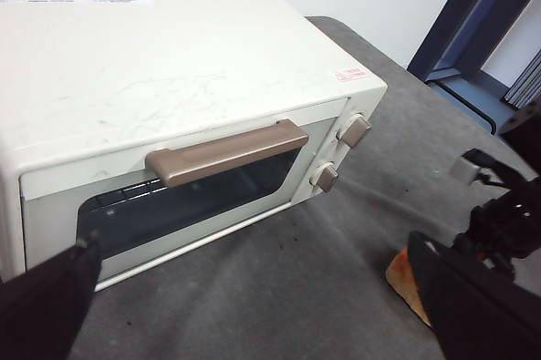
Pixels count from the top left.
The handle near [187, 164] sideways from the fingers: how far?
left 46 mm

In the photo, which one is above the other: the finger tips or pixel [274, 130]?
pixel [274, 130]

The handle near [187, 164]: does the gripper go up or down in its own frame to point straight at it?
down

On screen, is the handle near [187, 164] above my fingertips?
yes

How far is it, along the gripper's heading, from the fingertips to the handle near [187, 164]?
148 mm

